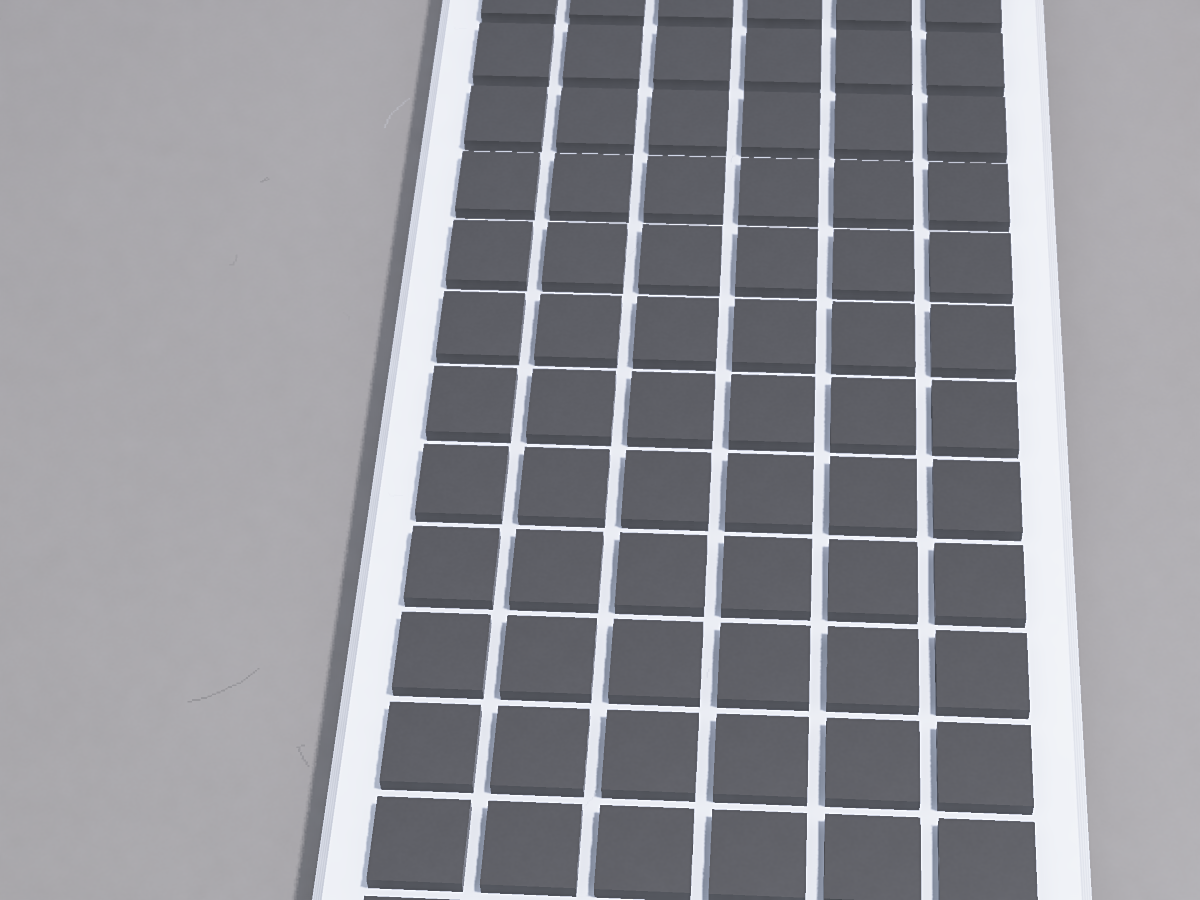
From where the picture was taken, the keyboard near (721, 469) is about 497 mm away.
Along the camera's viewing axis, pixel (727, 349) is 515 mm out.
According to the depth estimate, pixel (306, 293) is 546 mm from the camera.
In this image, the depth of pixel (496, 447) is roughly 498 mm.
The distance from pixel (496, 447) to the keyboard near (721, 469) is 42 mm.
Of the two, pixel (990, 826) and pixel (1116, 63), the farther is pixel (1116, 63).
